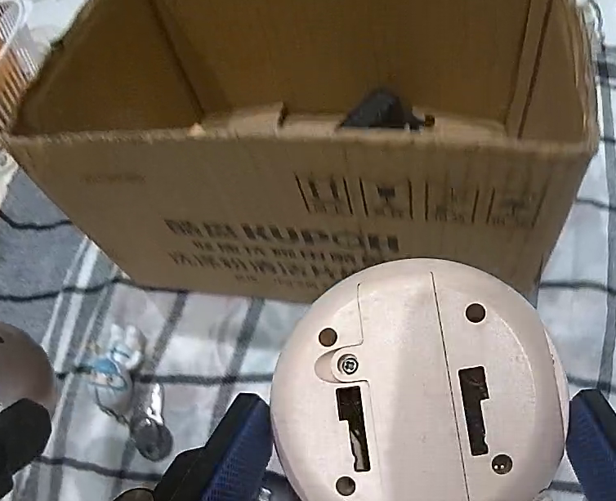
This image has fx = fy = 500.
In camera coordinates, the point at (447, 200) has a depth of 15.9 centimeters.
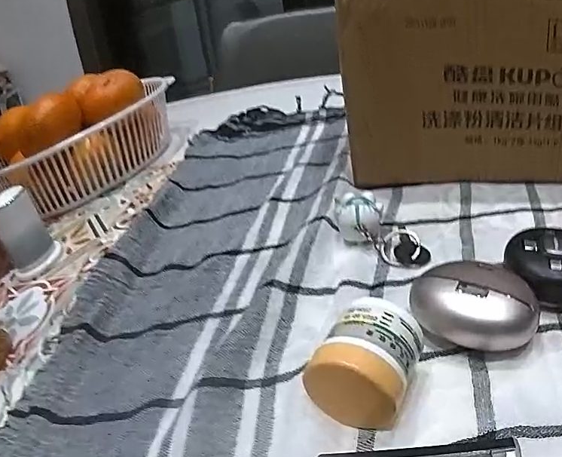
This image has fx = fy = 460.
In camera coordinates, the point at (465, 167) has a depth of 32.4 centimeters.
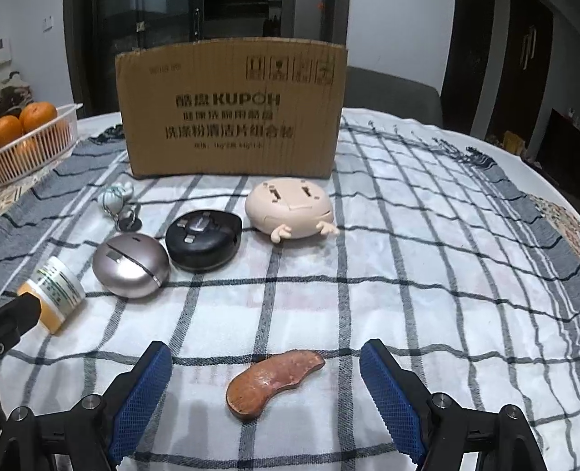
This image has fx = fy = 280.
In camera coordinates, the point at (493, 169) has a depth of 45.2 centimeters.
